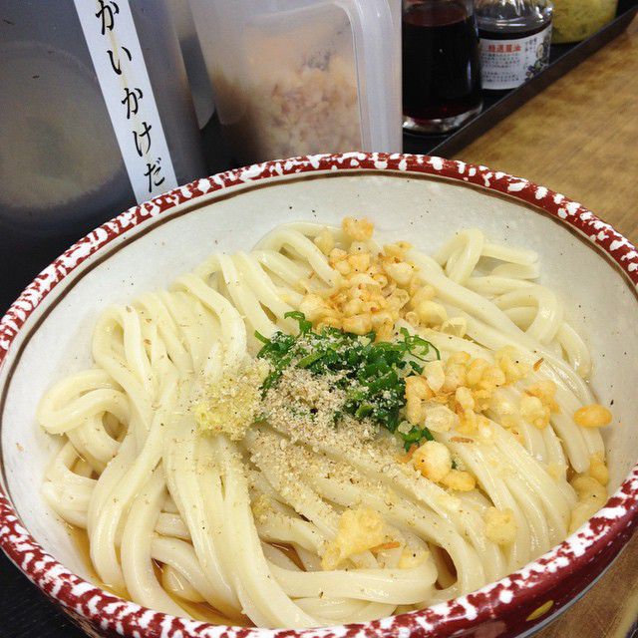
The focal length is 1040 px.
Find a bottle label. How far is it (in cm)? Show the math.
Pixel: (513, 60)
Endpoints: (481, 75), (550, 42)
Size in pixels = √((550 − 481)² + (75 − 42)²) = 76 px
True size ≈ 5.8 cm
Distance from the camera = focal length × true size / size in pixels = 1040 × 5.8 / 76 = 79.4 cm
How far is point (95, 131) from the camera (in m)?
0.540
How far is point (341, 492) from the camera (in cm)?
46.7
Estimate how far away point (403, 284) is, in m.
0.554
